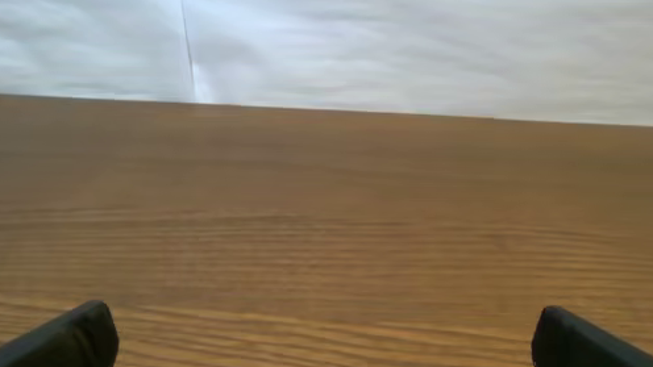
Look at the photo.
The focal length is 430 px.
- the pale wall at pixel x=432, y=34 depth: 22.6 inches
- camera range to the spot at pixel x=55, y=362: 3.0 inches
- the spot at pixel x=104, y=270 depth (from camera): 13.8 inches
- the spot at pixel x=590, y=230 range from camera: 16.1 inches
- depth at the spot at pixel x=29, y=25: 23.9 inches
